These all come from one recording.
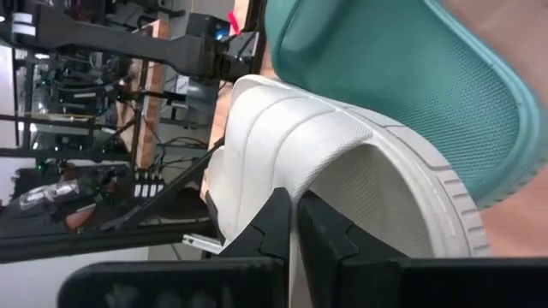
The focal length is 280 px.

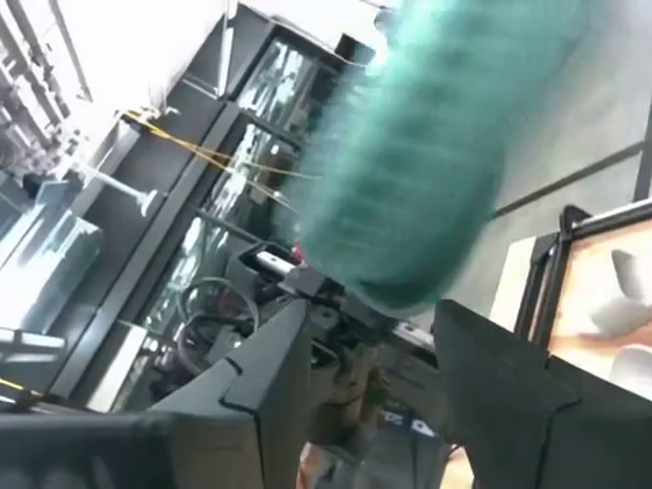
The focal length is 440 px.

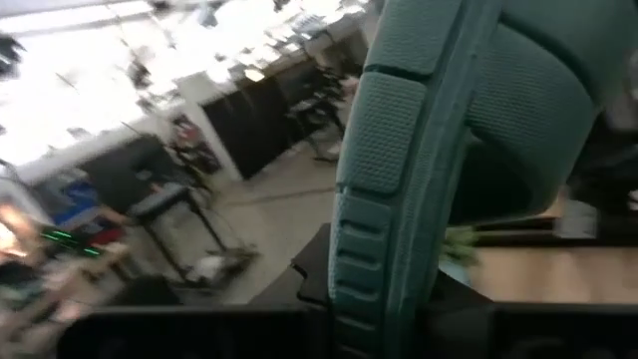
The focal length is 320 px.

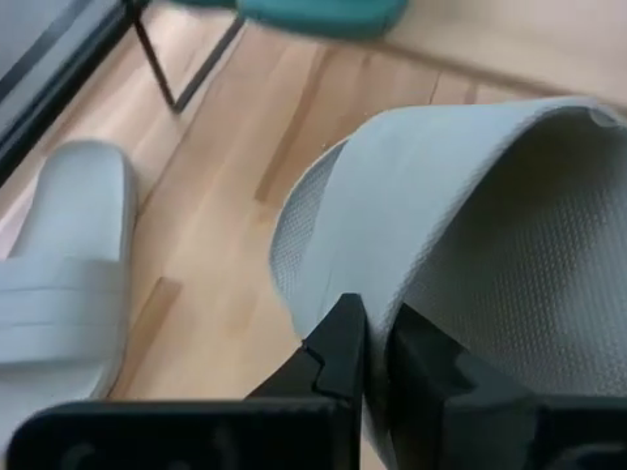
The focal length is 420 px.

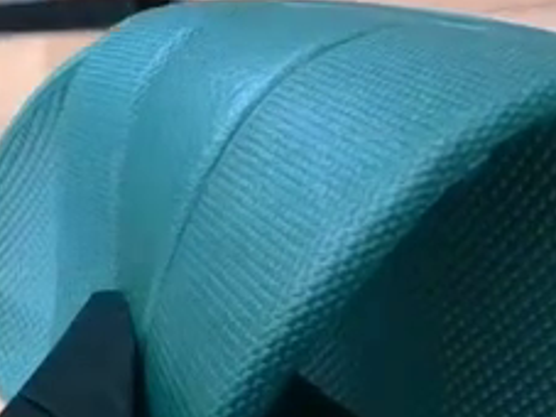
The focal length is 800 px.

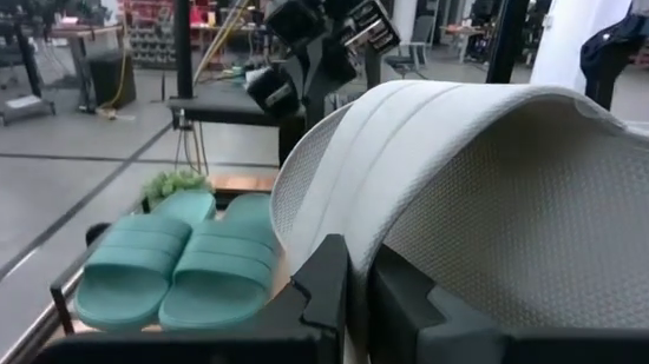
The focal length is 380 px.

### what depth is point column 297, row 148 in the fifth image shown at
Approximately 0.090 m.

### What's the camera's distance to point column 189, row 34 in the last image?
It's roughly 1.103 m from the lens.

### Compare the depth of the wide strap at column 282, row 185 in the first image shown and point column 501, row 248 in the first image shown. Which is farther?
Point column 501, row 248 in the first image shown is farther.

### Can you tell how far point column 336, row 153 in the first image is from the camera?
I'd say 0.100 m.

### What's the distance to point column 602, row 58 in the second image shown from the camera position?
I'd say 2.651 m.

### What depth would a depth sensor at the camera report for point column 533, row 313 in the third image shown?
Depth: 0.035 m.

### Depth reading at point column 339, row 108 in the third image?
Point column 339, row 108 in the third image sits about 5.031 m away.

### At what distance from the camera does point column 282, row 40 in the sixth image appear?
Estimated at 0.414 m.

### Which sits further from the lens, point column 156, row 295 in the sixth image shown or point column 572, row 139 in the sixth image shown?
Point column 156, row 295 in the sixth image shown, by depth.

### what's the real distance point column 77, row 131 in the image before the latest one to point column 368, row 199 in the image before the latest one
Straight line: 0.074 m.

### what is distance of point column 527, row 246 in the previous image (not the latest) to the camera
0.123 m from the camera.

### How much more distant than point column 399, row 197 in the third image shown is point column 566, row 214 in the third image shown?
Around 0.566 m deeper.

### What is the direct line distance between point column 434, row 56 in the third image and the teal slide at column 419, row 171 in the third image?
Roughly 0.022 m in a straight line.

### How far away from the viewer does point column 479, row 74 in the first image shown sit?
Close to 0.131 m.

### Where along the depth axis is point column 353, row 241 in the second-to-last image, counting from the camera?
0.077 m, roughly.

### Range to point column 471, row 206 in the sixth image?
Looks like 0.151 m.

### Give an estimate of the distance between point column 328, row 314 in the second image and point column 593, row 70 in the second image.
About 3.111 m.

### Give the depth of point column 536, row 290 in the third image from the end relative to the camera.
About 0.142 m.

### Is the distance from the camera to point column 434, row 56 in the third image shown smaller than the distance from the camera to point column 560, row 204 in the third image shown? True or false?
True

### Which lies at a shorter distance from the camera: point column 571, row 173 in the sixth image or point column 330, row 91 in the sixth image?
Point column 571, row 173 in the sixth image is closer.

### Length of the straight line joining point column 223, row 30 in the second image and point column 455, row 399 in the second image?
roughly 5.096 m

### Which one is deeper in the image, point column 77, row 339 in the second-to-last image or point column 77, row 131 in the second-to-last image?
I think point column 77, row 131 in the second-to-last image.

